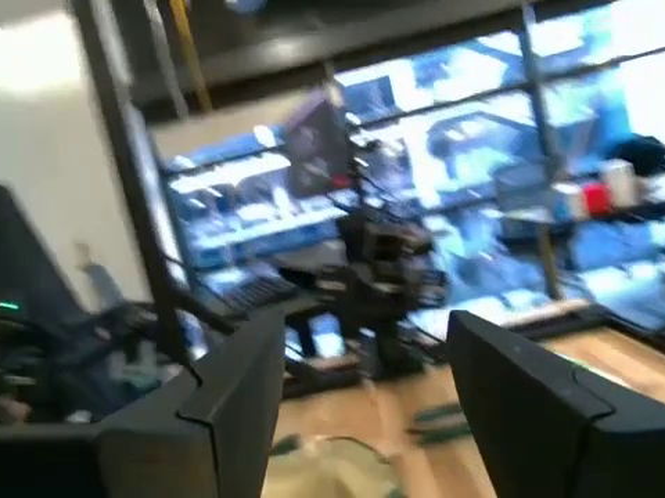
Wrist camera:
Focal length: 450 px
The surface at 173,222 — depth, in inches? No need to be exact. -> 150 in
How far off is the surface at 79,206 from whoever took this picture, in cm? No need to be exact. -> 315 cm
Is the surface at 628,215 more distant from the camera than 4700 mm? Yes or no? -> no
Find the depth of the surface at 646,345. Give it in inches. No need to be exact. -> 26 in
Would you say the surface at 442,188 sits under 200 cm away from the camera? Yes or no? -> no
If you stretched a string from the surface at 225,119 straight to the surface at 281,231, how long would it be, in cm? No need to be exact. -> 104 cm
